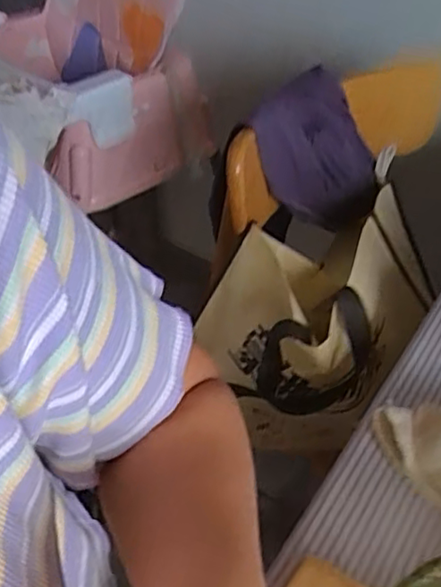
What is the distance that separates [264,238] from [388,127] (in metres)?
0.32

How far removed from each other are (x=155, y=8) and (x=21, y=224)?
0.97 metres

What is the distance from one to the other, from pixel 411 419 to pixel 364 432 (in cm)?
4.1

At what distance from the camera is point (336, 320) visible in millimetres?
629

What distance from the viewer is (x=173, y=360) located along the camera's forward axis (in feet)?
1.02

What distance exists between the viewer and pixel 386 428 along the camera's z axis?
1.580ft

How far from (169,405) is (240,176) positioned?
44.6 centimetres

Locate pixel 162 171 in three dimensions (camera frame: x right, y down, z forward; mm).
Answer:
(-100, -213, 1139)

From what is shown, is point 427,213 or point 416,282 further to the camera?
point 427,213

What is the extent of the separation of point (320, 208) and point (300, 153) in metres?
0.08

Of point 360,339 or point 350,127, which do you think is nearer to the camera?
point 360,339

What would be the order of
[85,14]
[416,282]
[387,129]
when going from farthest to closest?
[85,14] → [387,129] → [416,282]

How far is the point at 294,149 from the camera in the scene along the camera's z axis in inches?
30.31

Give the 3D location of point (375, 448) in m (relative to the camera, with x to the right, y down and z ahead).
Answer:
(0.123, 0.124, 0.487)

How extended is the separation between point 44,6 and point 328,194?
789 mm

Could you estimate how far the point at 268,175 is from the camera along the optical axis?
0.79 metres

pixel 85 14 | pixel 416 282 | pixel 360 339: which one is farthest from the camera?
pixel 85 14

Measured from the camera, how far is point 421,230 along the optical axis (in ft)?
4.40

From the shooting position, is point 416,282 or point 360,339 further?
point 416,282

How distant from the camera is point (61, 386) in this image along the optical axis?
255 millimetres

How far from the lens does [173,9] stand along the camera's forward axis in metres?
1.05

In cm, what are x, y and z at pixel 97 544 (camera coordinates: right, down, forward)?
(-9.1, 18.7, 47.0)

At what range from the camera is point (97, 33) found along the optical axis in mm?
1203
